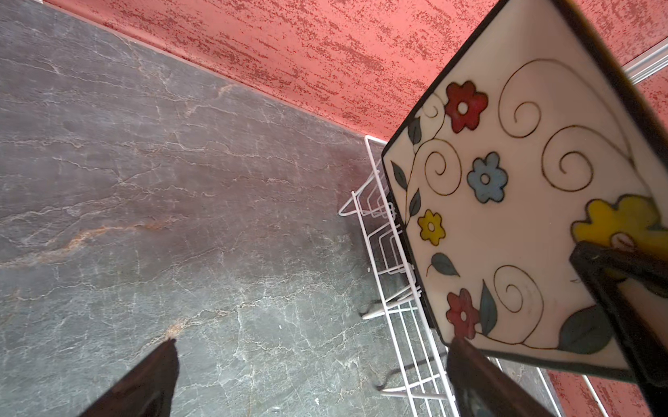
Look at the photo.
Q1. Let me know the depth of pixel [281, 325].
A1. The camera sees pixel [281, 325] at a depth of 30.6 centimeters.

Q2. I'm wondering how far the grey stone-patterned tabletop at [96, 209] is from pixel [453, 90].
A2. From pixel [453, 90] to the grey stone-patterned tabletop at [96, 209] it is 33.5 centimeters.

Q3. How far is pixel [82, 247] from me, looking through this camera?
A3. The camera sees pixel [82, 247] at a depth of 22.3 centimeters.

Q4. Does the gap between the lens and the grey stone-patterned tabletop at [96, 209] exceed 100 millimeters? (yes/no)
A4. yes

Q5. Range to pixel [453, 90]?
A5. Along the camera's viewing axis, pixel [453, 90] is 22.9 centimeters out.

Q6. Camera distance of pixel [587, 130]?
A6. Pixel [587, 130] appears at a camera distance of 15.3 centimeters.

